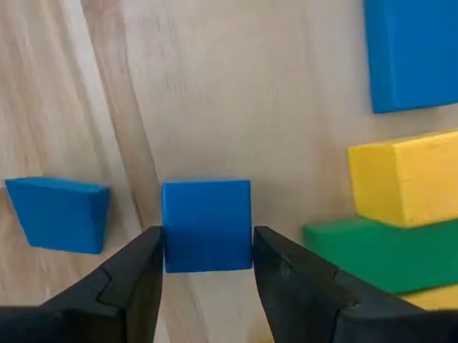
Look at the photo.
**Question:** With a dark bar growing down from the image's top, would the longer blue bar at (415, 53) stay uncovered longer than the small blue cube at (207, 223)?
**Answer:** No

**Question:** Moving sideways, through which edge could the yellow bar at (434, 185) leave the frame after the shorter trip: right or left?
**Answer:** Right

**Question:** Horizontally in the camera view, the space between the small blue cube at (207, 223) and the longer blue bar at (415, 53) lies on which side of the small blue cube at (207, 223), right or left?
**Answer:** Right

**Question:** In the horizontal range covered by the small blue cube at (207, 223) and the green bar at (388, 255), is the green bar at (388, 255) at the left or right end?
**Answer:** Right

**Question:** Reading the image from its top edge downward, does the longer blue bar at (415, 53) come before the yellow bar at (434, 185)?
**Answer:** Yes

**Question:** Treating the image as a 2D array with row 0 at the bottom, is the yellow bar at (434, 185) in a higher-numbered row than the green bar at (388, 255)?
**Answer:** Yes

